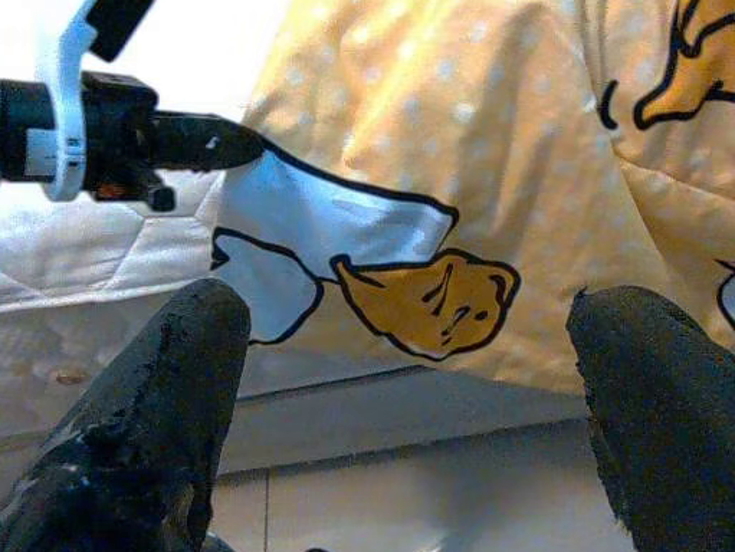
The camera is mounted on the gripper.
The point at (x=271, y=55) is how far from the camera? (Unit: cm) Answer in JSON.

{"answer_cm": 37.0}

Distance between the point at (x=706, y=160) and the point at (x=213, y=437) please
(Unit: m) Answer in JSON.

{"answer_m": 0.352}

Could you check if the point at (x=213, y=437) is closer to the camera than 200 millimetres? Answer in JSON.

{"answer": true}

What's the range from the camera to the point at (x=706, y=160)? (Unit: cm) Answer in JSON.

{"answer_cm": 33.9}

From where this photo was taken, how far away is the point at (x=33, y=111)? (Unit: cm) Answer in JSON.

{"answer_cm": 24.7}

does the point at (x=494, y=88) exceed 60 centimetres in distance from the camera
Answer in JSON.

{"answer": false}

